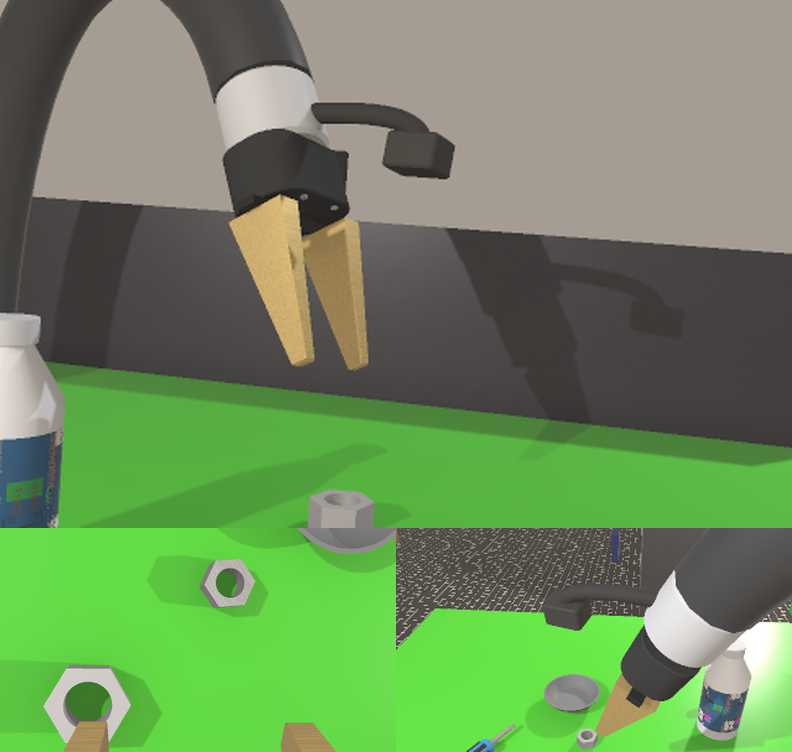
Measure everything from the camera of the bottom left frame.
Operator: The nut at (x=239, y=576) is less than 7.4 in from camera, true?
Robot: No.
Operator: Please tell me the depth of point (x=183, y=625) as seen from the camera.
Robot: 24.3 cm.
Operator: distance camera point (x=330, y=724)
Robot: 26.6 cm.
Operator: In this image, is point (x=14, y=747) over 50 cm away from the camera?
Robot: No.
